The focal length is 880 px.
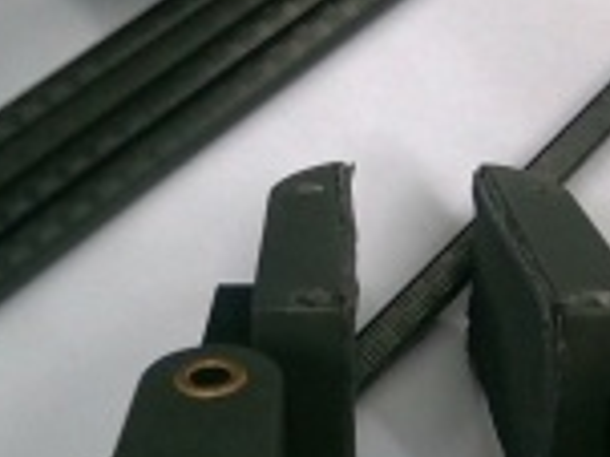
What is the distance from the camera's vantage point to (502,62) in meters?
0.12

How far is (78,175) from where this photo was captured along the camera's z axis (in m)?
0.12

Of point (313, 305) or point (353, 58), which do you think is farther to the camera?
point (353, 58)

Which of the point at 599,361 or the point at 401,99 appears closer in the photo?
the point at 599,361

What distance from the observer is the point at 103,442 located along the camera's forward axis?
0.369ft

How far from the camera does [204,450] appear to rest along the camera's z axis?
0.06 metres

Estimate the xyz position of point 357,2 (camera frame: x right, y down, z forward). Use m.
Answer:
(0.008, -0.033, 0.126)

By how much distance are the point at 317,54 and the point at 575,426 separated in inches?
2.79

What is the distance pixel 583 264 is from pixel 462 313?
2.7 centimetres

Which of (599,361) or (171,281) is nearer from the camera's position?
(599,361)

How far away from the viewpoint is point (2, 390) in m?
0.12

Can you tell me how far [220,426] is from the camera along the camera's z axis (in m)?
0.06

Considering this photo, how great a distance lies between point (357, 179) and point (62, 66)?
0.151 ft

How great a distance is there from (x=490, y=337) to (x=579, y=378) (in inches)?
0.60

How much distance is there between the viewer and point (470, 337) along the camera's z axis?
0.334 ft

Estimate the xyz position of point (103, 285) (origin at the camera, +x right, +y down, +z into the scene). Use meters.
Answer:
(-0.027, 0.007, 0.120)

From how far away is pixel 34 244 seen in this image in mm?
120

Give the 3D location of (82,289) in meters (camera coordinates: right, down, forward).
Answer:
(-0.030, 0.008, 0.121)

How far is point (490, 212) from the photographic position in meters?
0.09

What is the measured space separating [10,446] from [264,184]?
1.86 inches

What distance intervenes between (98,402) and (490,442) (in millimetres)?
50
